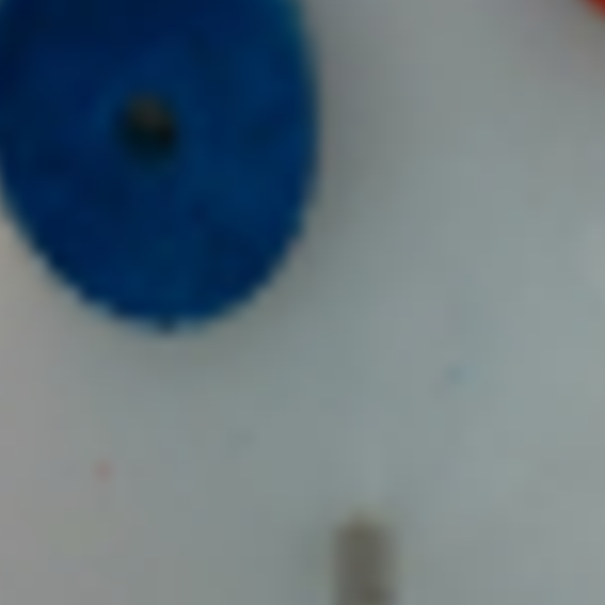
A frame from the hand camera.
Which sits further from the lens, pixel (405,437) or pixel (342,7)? Pixel (405,437).
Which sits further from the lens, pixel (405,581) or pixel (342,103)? Pixel (405,581).
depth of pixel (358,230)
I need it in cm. 34.3 cm.
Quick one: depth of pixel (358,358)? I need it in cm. 35.8 cm.
